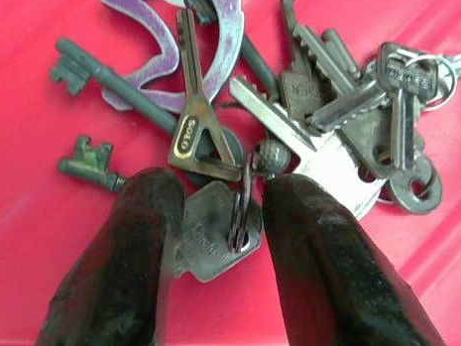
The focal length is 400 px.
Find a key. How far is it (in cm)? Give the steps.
Position in the image: (203, 255)
Edge pixels: (213, 277), (229, 190)
Apparent size = sqrt((229 - 213)**2 + (277 - 190)**2) = 88 px
Actual size ~ 2.4 cm
Depth = focal length * actual size / apparent size = 400 * 2.4 / 88 = 10.9 cm
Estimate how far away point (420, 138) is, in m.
0.116
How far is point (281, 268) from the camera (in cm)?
8.9
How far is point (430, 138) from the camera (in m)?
0.126
